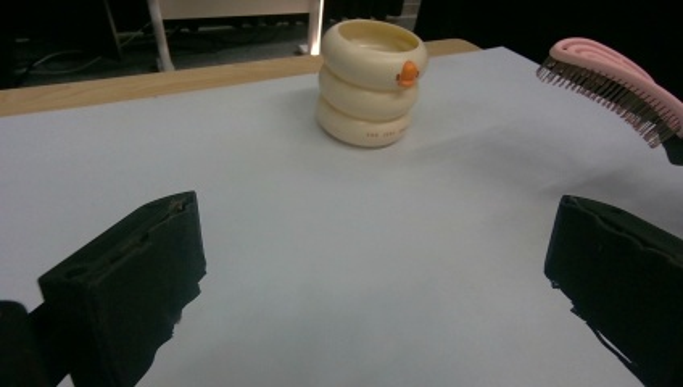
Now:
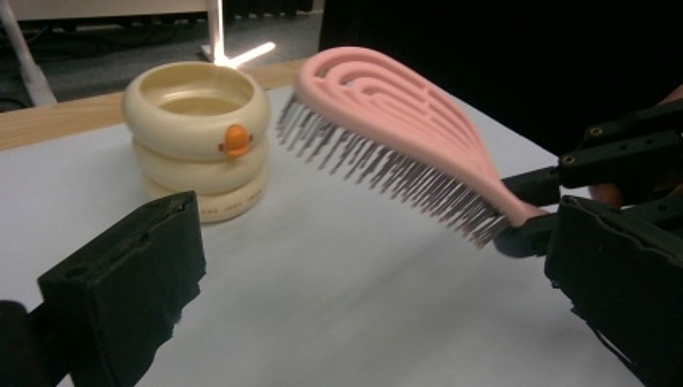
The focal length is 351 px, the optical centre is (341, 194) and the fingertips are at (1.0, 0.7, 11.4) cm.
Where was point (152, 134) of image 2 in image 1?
[345, 62]
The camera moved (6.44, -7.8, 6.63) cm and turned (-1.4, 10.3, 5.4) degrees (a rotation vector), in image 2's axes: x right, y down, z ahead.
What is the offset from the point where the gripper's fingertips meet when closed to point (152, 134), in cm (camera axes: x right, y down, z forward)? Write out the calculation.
In image 1: (345, 62)
Lens distortion: small
Without the rotation = (345, 62) rotated by (1.4, -10.3, -5.4) degrees = (268, 53)
Disparity in x = 268 − 152 = 116 px
Pixels from centre = 268 − 341 = -73 px
Depth = (focal length × move right − pixels from centre × move ahead) / disparity = (351 × 6.44 − (-73) × 6.63) / 116 = (2260.44 − (-483.99)) / 116 = 2744.43 / 116 = 23.7 cm
Right of the camera = (x − centre x) × depth / focal length = (152 − 341) × 23.7 / 351 = -12.8 cm
Down from the camera = (y − centre y) × depth / focal length = (134 − 194) × 23.7 / 351 = -4.1 cm
Offset = (right, down, depth) − fingertips = (-12.8, -4.1, 23.7) − (1.0, 0.7, 11.4) = (-13.8, -4.8, 12.3) cm
Between the fingers? no
